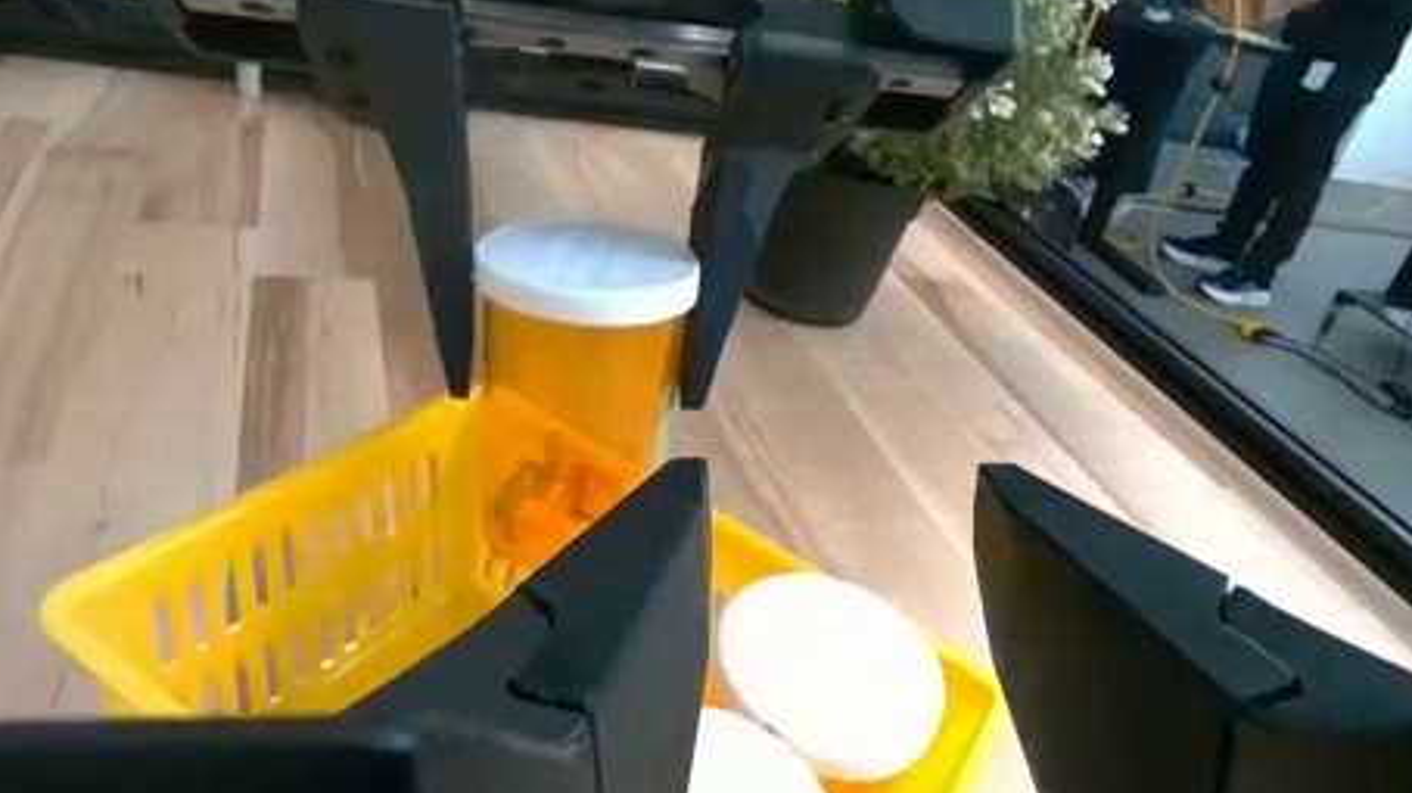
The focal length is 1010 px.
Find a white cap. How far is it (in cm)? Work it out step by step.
Pixel: (589, 275)
Edges: (477, 273), (698, 273)
Size in pixels = 698 - 477 = 221 px
Real size ~ 4.3 cm
Distance = focal length * real size / size in pixels = 1010 * 4.3 / 221 = 19.7 cm
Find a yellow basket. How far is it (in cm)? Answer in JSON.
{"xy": [278, 604], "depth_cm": 21.9}
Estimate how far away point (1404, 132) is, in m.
3.669
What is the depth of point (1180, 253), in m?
3.162
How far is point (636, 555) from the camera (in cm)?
8.1
